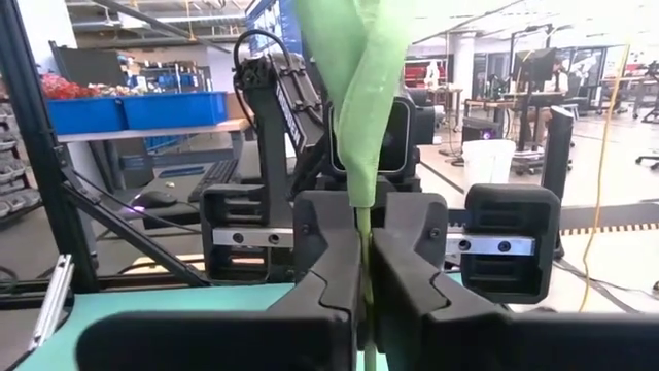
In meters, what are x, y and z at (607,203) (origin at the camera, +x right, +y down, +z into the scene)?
(2.554, 0.156, 3.088)

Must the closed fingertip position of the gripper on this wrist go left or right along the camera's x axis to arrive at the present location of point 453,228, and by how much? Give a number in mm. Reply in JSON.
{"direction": "right", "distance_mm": 53}

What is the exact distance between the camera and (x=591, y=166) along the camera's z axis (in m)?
3.918

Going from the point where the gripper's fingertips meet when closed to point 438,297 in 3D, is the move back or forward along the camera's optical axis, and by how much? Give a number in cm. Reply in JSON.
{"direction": "back", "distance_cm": 4.4}

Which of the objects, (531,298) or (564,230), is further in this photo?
(564,230)

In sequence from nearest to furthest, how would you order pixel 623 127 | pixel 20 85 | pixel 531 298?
pixel 531 298, pixel 20 85, pixel 623 127

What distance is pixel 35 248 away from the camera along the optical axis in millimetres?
2581

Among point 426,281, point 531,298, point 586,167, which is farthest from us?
point 586,167

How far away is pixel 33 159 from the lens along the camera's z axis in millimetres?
523

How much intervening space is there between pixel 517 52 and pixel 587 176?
1714mm

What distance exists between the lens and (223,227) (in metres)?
0.187

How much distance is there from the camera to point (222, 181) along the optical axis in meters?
1.015

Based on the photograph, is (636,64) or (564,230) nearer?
(564,230)

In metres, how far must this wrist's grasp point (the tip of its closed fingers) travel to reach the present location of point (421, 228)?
0.053

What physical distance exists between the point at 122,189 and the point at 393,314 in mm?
3149

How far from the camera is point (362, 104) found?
0.322 ft

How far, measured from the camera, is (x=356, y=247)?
0.090 metres

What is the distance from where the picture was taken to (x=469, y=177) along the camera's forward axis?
123.06 inches

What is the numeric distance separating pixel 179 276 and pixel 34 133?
1.057 ft

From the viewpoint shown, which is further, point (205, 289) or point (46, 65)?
point (46, 65)

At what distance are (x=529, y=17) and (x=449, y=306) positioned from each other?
204.98 inches

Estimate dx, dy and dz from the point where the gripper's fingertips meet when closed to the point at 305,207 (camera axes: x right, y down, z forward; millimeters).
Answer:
(-25, -8, 57)

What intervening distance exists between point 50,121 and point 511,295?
2.227 ft

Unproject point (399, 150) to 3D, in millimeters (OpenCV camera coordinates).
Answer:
(36, -20, 185)

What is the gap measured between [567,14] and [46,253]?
5.830 meters

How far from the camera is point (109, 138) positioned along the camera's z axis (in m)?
1.968

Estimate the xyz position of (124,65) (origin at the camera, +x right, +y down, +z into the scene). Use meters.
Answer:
(-2.379, -1.373, 3.735)
